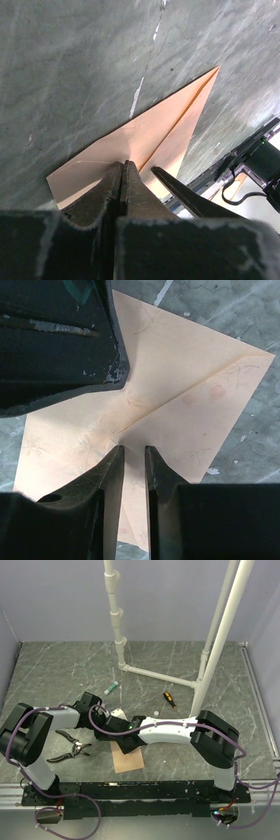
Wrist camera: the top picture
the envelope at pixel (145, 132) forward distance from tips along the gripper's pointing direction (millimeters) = 12
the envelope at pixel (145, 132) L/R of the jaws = right
